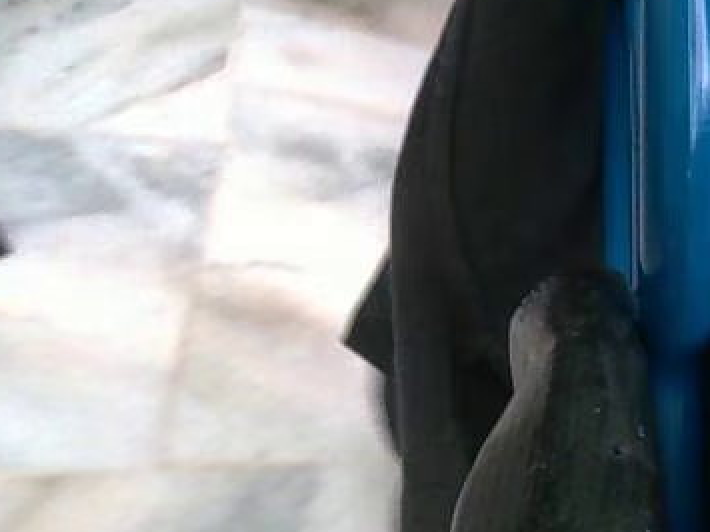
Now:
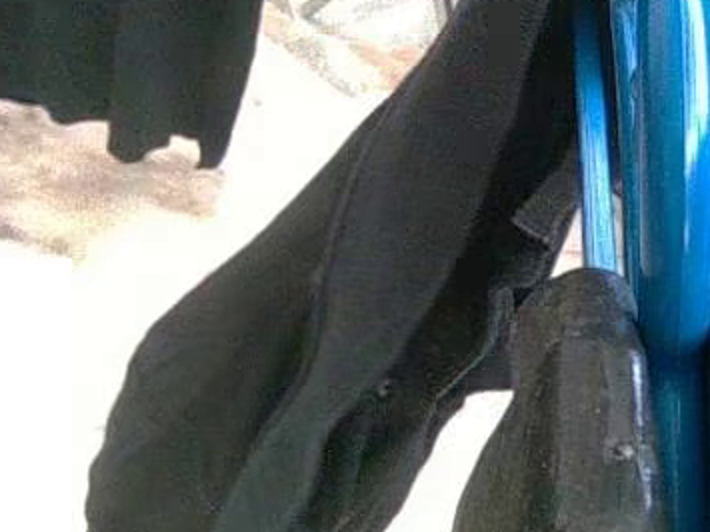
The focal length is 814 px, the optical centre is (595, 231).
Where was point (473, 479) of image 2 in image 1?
on the gripper
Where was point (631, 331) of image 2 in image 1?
on the gripper
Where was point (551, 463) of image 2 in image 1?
on the gripper
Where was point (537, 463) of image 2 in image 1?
on the gripper
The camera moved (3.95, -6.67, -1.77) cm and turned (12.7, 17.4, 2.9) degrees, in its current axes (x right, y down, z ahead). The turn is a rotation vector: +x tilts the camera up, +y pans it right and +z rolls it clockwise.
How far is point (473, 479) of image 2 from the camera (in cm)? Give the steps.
Match in image 1: it moves with the camera, so can't triangulate
Depth by eye ~ 7.1 cm
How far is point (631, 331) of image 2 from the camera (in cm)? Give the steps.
Match in image 1: it moves with the camera, so can't triangulate
Depth by eye ~ 7.6 cm
